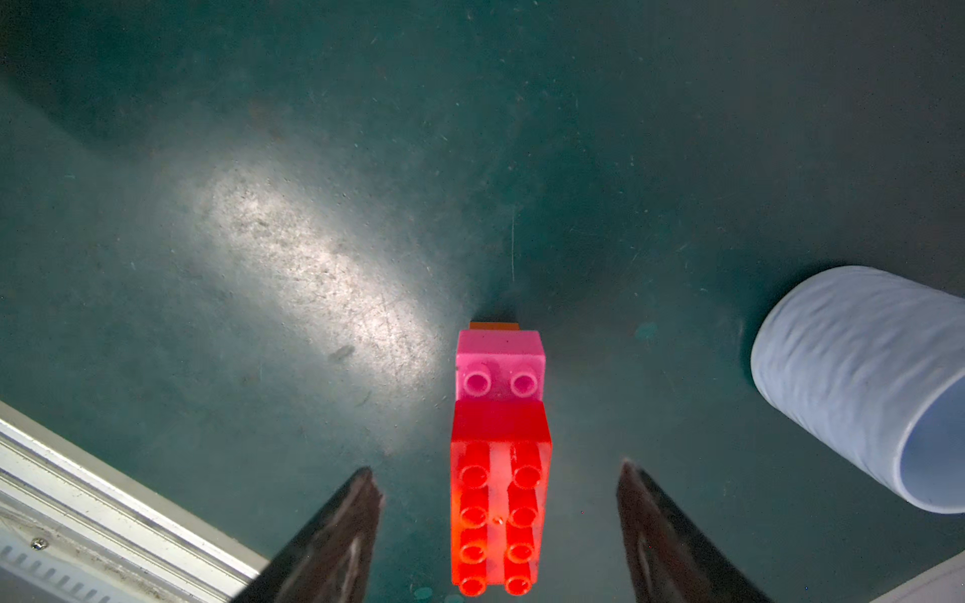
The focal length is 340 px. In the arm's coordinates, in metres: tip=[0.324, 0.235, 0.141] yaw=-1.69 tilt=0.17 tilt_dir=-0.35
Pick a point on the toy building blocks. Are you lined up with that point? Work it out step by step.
Toy building blocks: at (500, 470)
Where the gripper would land: (486, 448)
Error right in the image ≈ 0.005 m
Error up in the image ≈ -0.008 m
Image right, in the arm's axes = (cos(yaw), sin(yaw)) = (cos(-1.69), sin(-1.69)) = (-0.119, -0.993)
Image up, in the arm's axes = (-sin(yaw), cos(yaw)) = (0.993, -0.119)
Move = error right × image right + error up × image up = 0.005 × (-0.119, -0.993) + (-0.008) × (0.993, -0.119) = (-0.009, -0.004) m
Target = tip + move = (0.324, 0.235) + (-0.009, -0.004) = (0.315, 0.231) m
Length of the move = √((-0.009)² + (-0.004)²) = 0.010 m
Lined up (within 0.02 m)? 0.010 < 0.02, so yes
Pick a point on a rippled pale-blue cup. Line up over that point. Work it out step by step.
Rippled pale-blue cup: at (856, 376)
Where the gripper would land: (486, 448)
Error right in the image ≈ 0.198 m
Error up in the image ≈ -0.012 m, ignoring height (the point only appears above the landing spot because of the viewpoint)
Image right, in the arm's axes = (cos(yaw), sin(yaw)) = (cos(-1.69), sin(-1.69)) = (-0.119, -0.993)
Image up, in the arm's axes = (-sin(yaw), cos(yaw)) = (0.993, -0.119)
Move = error right × image right + error up × image up = 0.198 × (-0.119, -0.993) + (-0.012) × (0.993, -0.119) = (-0.035, -0.195) m
Target = tip + move = (0.324, 0.235) + (-0.035, -0.195) = (0.289, 0.040) m
Length of the move = √((-0.035)² + (-0.195)²) = 0.198 m
Lined up already (within 0.02 m)? 0.198 ≥ 0.02, so no
